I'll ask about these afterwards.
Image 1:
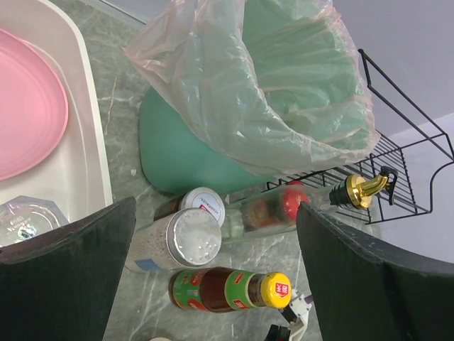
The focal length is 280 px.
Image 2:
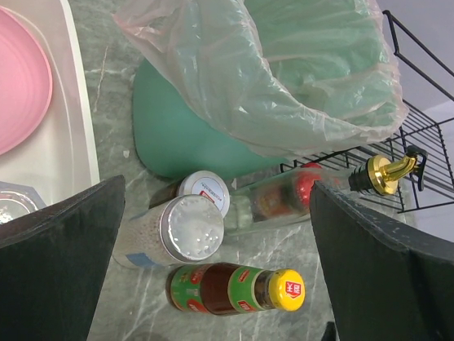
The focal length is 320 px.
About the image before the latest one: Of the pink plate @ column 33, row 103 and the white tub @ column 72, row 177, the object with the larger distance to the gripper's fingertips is the pink plate.
